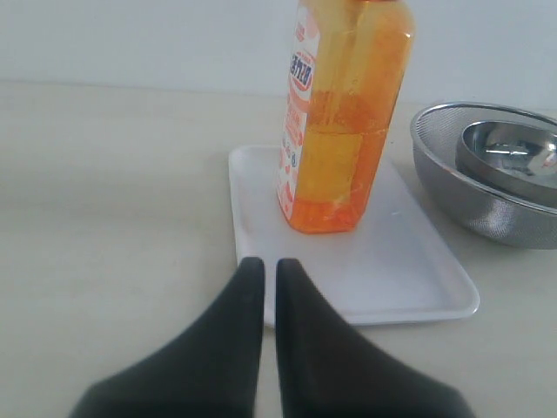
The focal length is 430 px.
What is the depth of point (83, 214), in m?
0.400
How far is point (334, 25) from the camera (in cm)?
30.8
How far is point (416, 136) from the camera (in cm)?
44.2
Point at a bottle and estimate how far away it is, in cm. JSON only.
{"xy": [352, 43], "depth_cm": 31.1}
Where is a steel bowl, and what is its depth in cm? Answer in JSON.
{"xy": [513, 221], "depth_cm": 38.1}
